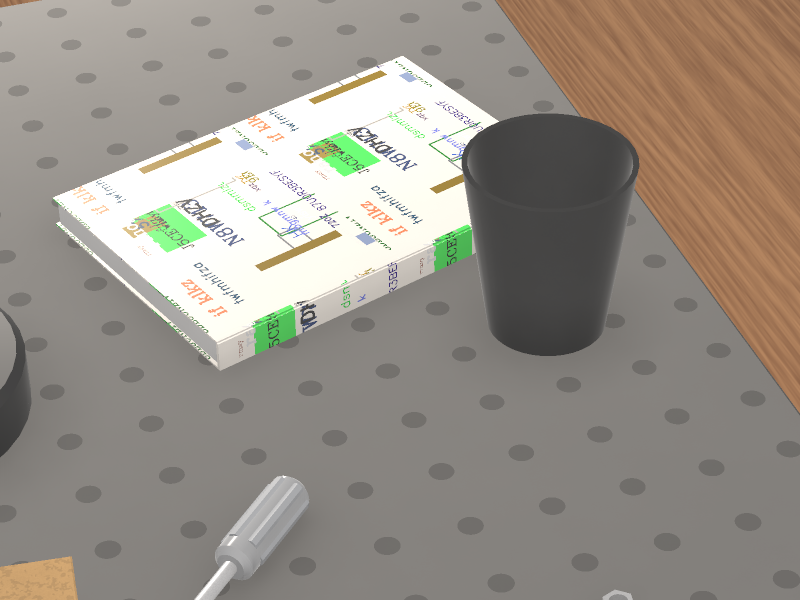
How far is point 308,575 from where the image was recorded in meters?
1.104

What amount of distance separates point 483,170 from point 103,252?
21.5 centimetres

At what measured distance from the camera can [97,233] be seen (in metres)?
1.290

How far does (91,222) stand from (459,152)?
0.676 feet

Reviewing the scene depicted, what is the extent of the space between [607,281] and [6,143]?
0.382 metres

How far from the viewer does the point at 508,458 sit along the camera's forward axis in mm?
1167

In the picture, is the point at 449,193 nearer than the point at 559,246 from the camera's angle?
No

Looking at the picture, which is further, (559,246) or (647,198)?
(647,198)

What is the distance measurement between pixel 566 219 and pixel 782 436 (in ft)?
0.486

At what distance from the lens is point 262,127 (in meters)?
1.369

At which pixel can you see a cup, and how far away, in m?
(548, 250), 1.178 m

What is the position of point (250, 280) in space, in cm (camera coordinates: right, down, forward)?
(-7.7, -1.0, 125.4)

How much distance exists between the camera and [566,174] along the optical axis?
1.241 metres

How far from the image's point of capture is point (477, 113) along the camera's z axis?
1377mm

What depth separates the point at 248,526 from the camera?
110.1 centimetres

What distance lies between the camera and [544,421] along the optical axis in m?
1.188

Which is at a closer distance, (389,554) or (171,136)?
(389,554)

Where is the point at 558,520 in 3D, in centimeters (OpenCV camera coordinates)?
(7.3, 10.2, 113.1)
